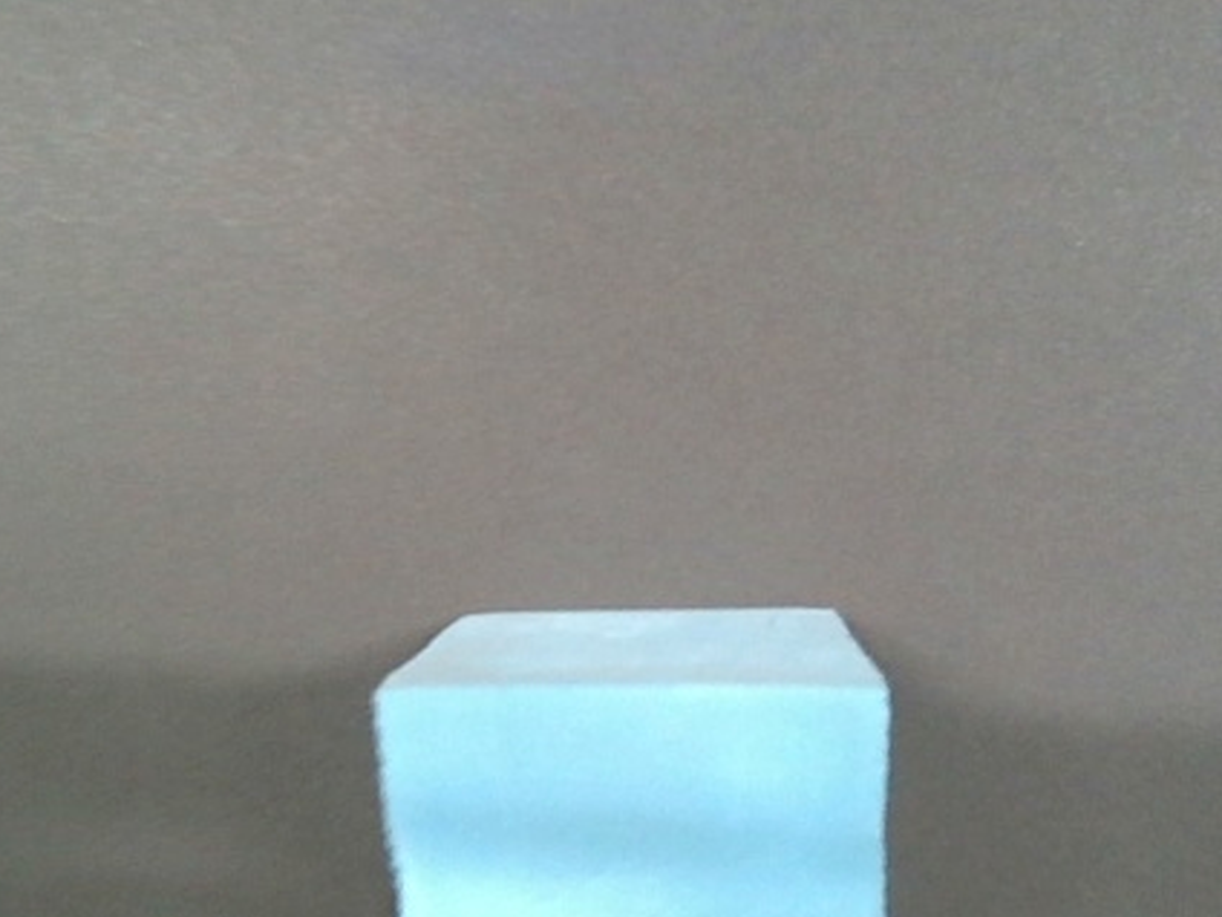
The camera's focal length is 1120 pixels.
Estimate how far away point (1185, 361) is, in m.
0.182
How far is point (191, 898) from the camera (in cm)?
19.7
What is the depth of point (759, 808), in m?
0.132
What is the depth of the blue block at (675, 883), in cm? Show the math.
Actual size: about 5.9 cm
Edges: (398, 887), (882, 881)
Apparent size = sqrt((882 - 398)^2 + (887 - 881)^2) = 484 px
Distance = focal length * actual size / apparent size = 1120 * 5.9 / 484 = 13.7 cm
